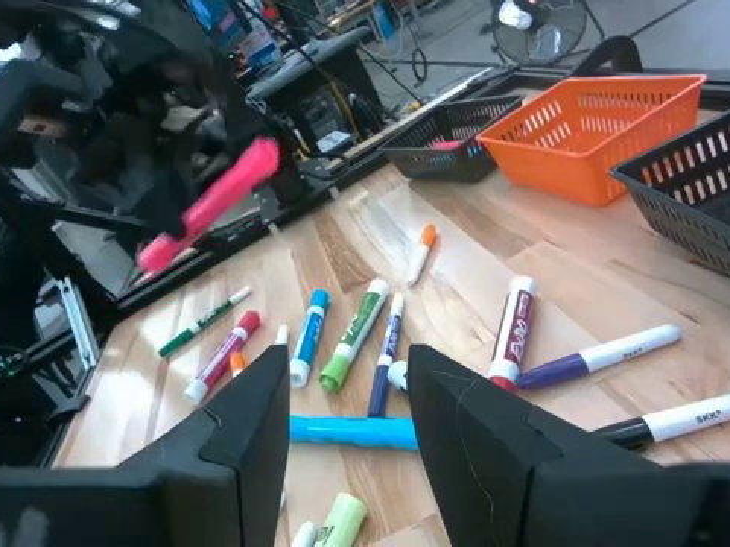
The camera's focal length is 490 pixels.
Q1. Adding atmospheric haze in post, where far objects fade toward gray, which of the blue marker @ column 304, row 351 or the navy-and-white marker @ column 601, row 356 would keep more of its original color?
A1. The navy-and-white marker.

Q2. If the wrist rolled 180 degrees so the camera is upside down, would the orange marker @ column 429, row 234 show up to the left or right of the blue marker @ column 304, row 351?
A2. Left.

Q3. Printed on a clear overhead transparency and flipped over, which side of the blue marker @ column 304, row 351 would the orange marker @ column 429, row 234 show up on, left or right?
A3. Left.

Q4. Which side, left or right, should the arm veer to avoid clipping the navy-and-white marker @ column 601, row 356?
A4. Left.

